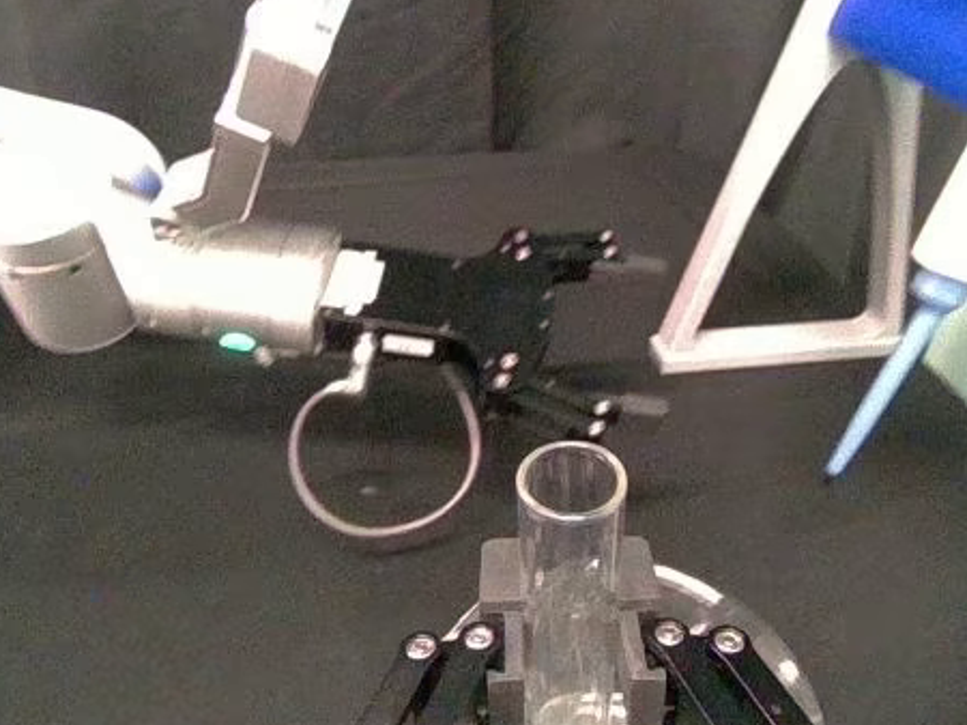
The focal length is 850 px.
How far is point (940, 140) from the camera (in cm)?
79.7
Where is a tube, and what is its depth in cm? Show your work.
Location: (572, 485)
Edges: (525, 589), (615, 589)
Size in the image = 615 - 525 = 90 px
Real size ≈ 1.5 cm
Depth = focal length × real size / size in the image = 850 × 1.5 / 90 = 14.2 cm
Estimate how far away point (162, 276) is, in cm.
34.6
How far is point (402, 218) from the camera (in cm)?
69.3
